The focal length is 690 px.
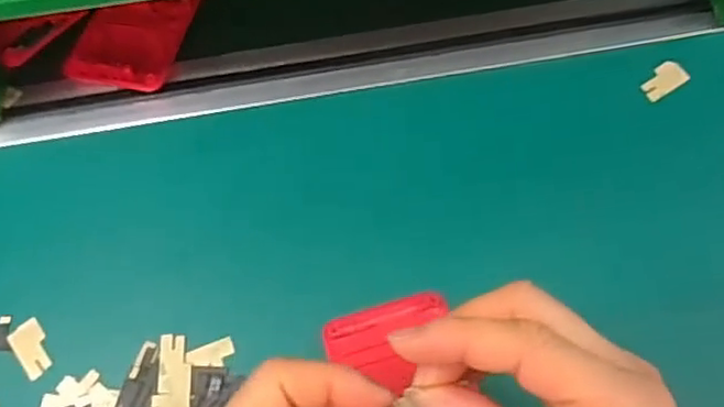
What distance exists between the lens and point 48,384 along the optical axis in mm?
340

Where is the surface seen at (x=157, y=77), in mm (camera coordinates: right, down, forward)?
(-118, -73, 391)

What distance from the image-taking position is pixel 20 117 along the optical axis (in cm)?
39.5

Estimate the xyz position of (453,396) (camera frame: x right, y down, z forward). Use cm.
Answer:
(2.9, 6.1, 22.7)

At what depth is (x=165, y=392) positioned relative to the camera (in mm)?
334

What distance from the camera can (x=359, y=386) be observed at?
0.234m

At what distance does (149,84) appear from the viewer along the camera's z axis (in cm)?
39.0

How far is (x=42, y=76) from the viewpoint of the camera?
40.5 cm

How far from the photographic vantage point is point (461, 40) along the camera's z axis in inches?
17.07

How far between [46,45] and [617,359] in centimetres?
34.7

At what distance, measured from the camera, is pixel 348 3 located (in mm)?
548

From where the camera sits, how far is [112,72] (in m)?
0.389

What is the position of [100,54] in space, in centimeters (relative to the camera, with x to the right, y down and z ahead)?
(-15.7, -9.0, 40.4)
